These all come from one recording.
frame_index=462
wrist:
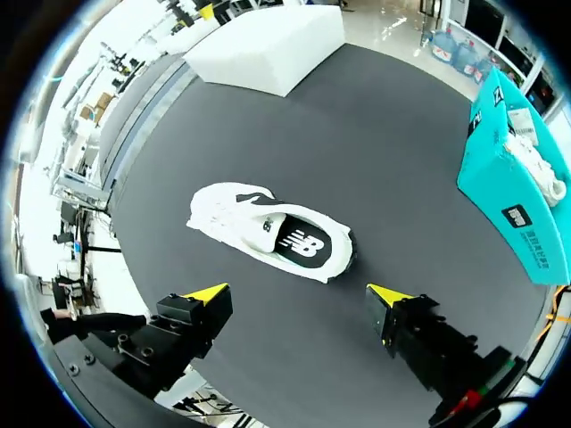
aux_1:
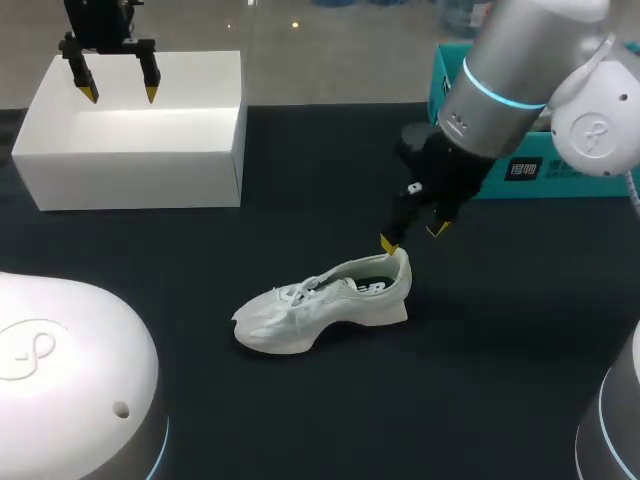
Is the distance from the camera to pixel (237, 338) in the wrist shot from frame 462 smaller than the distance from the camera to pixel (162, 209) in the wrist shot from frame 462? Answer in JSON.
{"result": true}
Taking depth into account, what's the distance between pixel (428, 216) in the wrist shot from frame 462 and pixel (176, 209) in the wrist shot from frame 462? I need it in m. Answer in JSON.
{"result_m": 0.527}
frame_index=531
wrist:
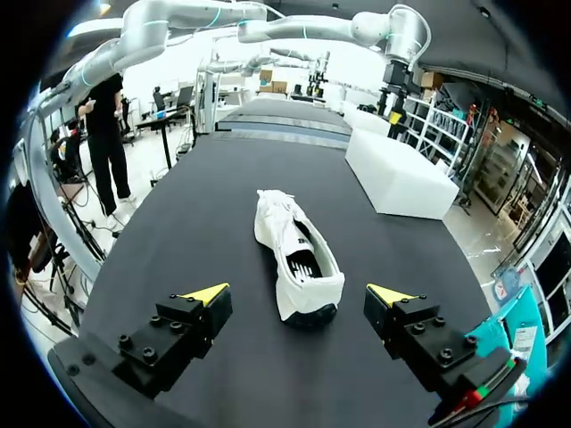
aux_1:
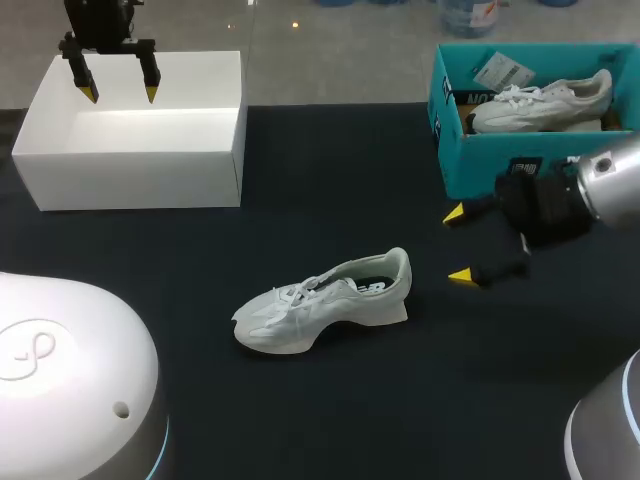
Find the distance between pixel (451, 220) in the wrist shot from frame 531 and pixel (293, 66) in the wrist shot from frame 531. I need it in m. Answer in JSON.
{"result_m": 3.030}
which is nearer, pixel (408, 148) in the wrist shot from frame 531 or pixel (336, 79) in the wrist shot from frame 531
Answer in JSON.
{"result": "pixel (408, 148) in the wrist shot from frame 531"}
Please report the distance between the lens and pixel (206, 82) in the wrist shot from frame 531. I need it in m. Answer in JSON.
{"result_m": 1.365}
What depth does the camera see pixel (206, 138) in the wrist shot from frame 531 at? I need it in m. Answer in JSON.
{"result_m": 0.782}
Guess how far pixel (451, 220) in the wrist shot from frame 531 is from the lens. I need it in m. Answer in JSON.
{"result_m": 2.118}
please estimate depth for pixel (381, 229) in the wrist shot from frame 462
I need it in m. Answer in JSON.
{"result_m": 0.276}
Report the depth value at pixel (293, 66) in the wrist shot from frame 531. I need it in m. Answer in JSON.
{"result_m": 1.716}
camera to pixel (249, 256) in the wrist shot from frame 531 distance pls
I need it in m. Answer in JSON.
{"result_m": 0.339}
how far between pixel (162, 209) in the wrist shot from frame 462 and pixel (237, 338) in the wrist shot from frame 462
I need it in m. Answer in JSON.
{"result_m": 0.362}
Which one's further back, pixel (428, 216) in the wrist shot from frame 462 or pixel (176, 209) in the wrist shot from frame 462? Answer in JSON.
{"result": "pixel (176, 209) in the wrist shot from frame 462"}
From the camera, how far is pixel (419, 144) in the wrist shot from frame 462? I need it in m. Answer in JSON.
{"result_m": 0.279}
